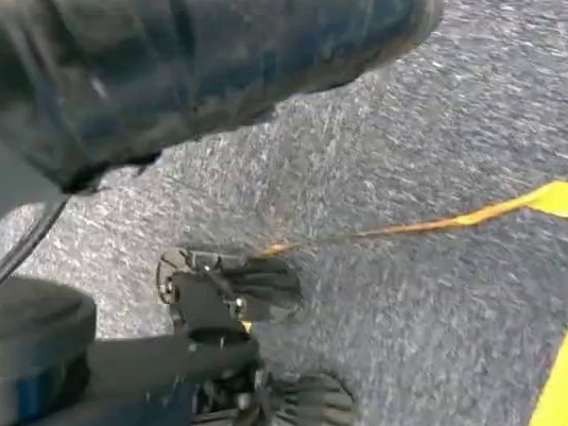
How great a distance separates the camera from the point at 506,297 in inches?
15.28

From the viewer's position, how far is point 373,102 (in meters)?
0.383

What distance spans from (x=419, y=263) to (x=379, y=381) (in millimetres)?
126

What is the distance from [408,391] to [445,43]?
31.3cm

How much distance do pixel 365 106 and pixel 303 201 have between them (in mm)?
98

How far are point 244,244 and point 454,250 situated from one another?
18.8cm

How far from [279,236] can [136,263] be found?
0.155 meters

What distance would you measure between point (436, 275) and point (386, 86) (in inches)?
6.58

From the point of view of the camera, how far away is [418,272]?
401 mm

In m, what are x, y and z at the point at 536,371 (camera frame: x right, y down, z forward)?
(0.221, 0.138, 0.398)

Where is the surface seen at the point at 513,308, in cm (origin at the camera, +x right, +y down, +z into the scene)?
(19.6, 8.2, 38.9)

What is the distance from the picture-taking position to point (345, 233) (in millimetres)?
408

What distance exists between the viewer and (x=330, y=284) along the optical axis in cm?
42.5

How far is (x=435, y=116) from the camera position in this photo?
14.33 inches

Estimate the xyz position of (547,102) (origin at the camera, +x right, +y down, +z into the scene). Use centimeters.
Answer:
(19.8, -8.3, 33.8)

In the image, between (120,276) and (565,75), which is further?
(120,276)

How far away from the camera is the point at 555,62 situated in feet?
1.086

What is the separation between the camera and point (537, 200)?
360mm

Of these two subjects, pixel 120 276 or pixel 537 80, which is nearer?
pixel 537 80

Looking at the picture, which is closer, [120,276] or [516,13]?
[516,13]

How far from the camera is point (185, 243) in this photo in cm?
45.1
